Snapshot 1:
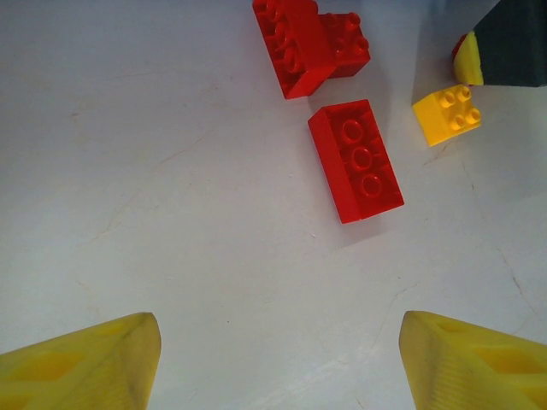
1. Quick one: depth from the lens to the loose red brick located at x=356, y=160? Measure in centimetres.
18.3
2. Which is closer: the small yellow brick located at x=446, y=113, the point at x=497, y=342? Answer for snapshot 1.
point at x=497, y=342
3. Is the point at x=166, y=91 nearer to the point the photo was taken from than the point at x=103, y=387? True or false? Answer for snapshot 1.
false
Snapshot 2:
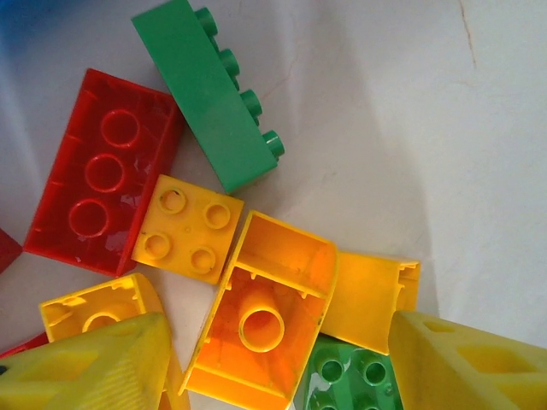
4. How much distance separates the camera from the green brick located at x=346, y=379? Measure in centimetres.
12.1
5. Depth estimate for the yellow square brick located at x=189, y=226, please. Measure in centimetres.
11.6
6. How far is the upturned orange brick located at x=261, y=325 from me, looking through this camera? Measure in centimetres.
10.1
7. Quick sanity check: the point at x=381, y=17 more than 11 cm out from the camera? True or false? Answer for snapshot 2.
true
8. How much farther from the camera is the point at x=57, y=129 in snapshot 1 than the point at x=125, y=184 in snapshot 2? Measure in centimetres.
4.1
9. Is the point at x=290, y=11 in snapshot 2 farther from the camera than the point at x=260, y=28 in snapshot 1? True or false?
false
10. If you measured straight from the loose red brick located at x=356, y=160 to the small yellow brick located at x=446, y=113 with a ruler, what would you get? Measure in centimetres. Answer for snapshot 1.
8.1
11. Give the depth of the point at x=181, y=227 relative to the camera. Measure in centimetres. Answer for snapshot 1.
16.6
